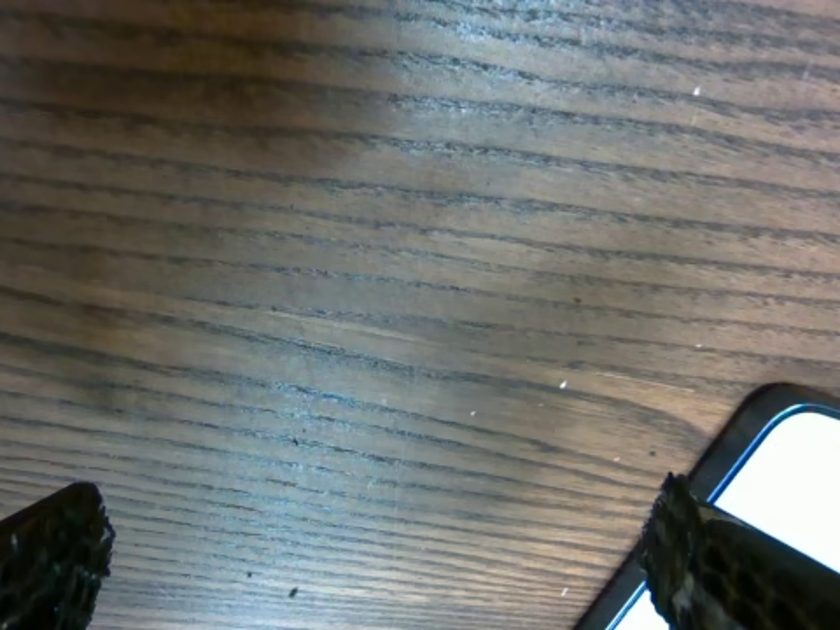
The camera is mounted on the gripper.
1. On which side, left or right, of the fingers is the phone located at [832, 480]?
right
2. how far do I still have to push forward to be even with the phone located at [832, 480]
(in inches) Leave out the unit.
1.1
